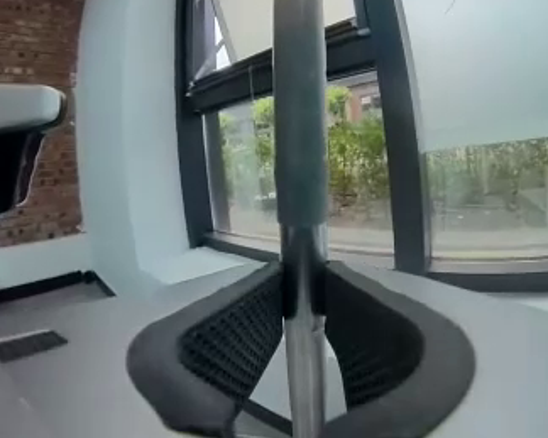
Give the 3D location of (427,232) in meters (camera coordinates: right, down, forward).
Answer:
(0.382, 0.054, 0.604)

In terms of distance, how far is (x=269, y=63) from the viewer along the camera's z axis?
0.74m

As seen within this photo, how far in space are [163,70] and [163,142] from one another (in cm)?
33.6

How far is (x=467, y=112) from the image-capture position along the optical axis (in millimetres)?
511

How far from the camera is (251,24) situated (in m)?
0.90

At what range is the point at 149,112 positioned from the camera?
0.99m

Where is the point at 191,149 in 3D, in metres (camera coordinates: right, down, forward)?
(-0.385, -0.303, 1.146)

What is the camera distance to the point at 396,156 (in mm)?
574

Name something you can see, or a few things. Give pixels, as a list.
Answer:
- handle [295,97]

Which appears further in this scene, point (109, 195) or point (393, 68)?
point (109, 195)

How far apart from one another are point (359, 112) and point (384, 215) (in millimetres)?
328

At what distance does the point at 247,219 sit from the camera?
1.16m

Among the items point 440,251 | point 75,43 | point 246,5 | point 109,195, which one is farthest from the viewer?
point 75,43

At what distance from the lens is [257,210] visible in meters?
1.10

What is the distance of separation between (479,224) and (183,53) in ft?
4.41

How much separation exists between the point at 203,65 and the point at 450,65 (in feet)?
3.52

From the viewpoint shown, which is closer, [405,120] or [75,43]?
[405,120]

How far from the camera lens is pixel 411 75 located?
50.0cm
